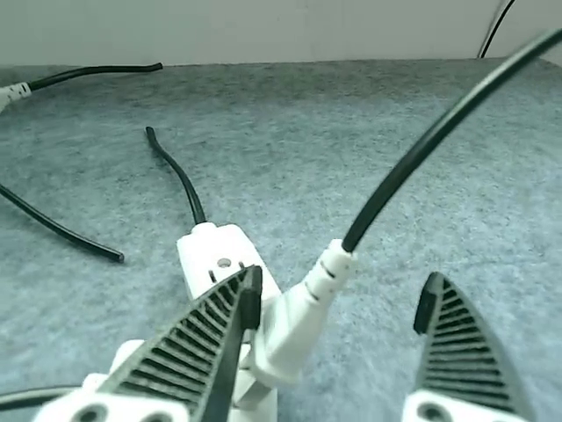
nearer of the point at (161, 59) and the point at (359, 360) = the point at (359, 360)
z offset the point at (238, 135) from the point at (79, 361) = 166 millimetres
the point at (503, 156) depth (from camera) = 309 millimetres
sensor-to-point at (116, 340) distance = 152 millimetres
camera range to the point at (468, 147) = 319 millimetres
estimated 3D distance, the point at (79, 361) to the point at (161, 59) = 307 millimetres
